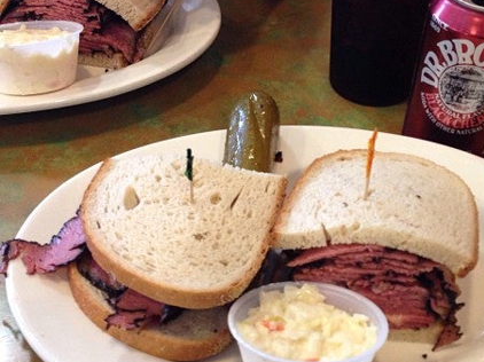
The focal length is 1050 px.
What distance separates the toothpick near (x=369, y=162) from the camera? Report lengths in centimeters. 57.2
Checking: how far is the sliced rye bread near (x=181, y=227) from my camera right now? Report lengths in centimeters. 57.5
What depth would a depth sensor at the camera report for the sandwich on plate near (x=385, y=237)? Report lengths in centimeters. 55.6
